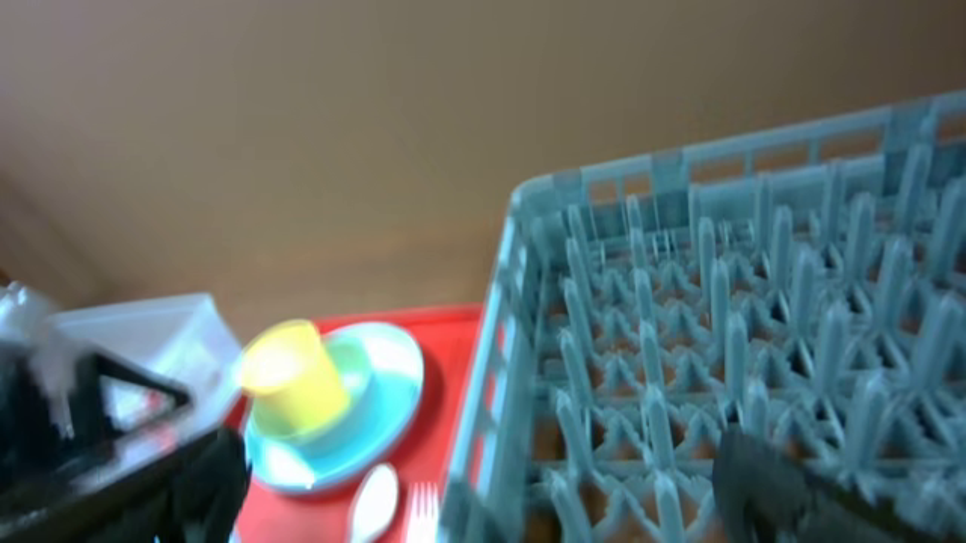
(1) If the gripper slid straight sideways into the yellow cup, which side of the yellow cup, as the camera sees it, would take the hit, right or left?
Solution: right
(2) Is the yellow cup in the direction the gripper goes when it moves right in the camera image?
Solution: no
